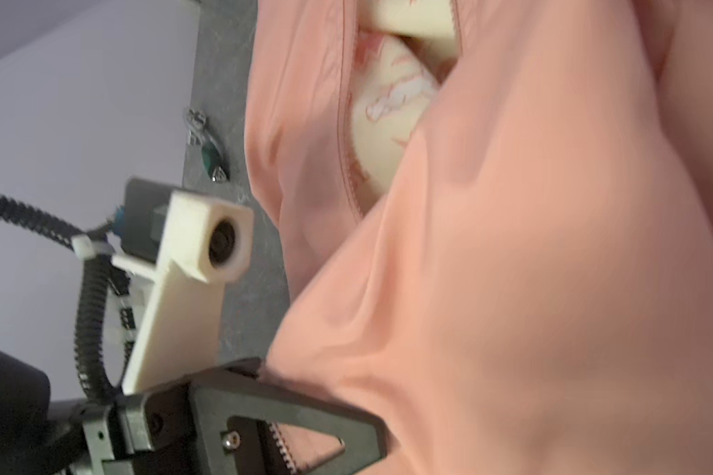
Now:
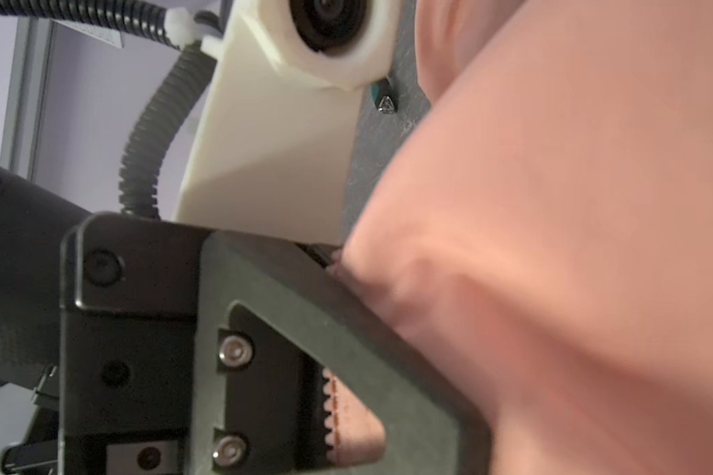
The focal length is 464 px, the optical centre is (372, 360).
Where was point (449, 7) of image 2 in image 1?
[272, 145]
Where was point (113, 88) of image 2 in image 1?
out of view
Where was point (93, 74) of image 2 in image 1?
out of view
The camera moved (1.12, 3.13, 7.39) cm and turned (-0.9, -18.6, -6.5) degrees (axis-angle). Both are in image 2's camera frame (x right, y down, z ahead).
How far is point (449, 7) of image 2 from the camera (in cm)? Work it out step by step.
In image 1: (272, 145)
Lens distortion: small, but non-square pixels can throw off triangulation
Depth ≈ 24.8 cm
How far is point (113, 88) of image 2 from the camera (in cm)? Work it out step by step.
In image 1: out of view, so can't triangulate
Depth ≈ 58.9 cm
